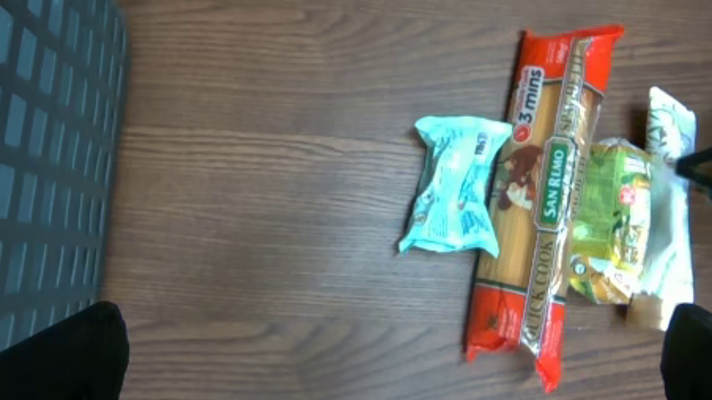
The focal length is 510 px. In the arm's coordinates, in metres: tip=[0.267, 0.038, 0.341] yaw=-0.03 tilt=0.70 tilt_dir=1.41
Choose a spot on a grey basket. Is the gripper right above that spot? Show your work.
Grey basket: pixel (3, 62)
Spot straight below the gripper: (340, 288)
Gap right in the image ~ -0.165 m
Gap up in the image ~ 0.106 m
Image right, in the arm's axes = (cos(yaw), sin(yaw)) = (cos(-0.03), sin(-0.03)) = (1.000, -0.030)
Image up, in the arm's axes = (-sin(yaw), cos(yaw)) = (0.030, 1.000)
Move = gap right * image right + gap up * image up = -0.165 * (1.000, -0.030) + 0.106 * (0.030, 1.000) = (-0.162, 0.111) m
Target = tip + move = (0.267, 0.038) + (-0.162, 0.111) = (0.105, 0.149) m
Distance to move = sqrt((-0.162)**2 + 0.111**2) = 0.196 m
Lined up (within 0.02 m)? 0.196 >= 0.02, so no
